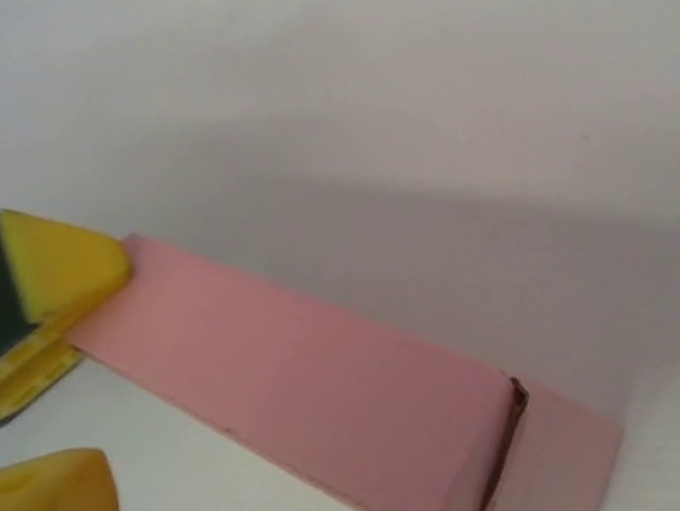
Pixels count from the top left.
Say whether point (316,508) is located less than 10 cm from the camera that shot this. Write 1 for yes and 0 for no. 0
Depth estimate for point (562,333), please. Answer in centimeters. Digits only. 23.6
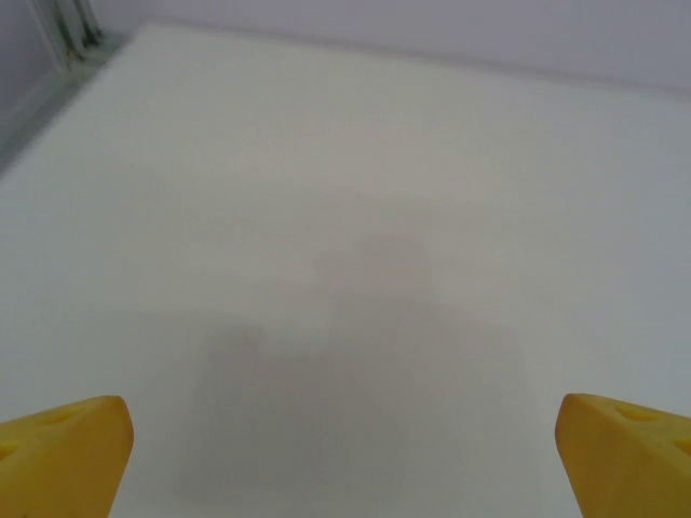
Say whether point (445,450) is located less than 40 cm from the camera that shot this. Write 1 for yes and 0 for no. 1
Depth estimate for point (27,256), please. Answer in centimeters. Digits only. 23.8
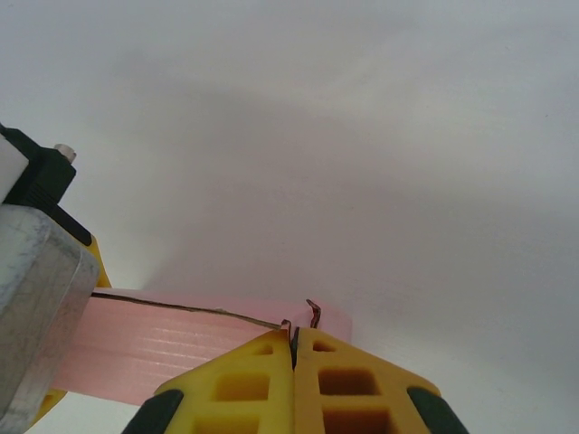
Say whether point (275,350) is located less than 4 cm from the camera that shot this. Write 1 for yes and 0 for no. 0
Depth estimate for point (401,304), please. Answer in centimeters. Digits only. 20.2
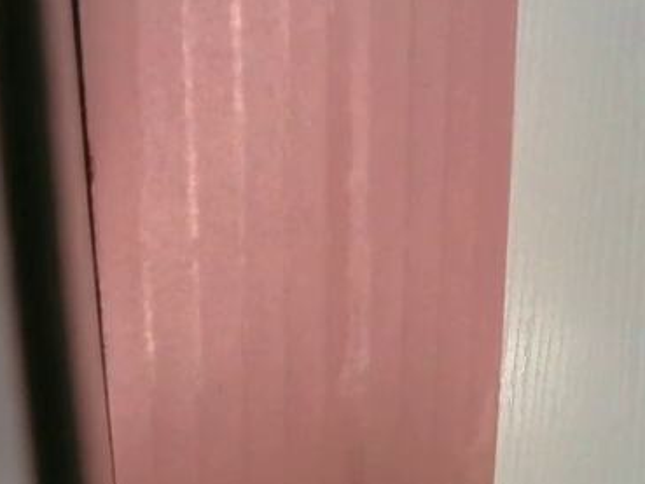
Say whether point (598,165) is located less than 30 cm from the camera that shot this. Write 1 for yes and 0 for no. 1
Depth estimate for point (574,360), please. Answer in centimeters. Digits only. 19.3
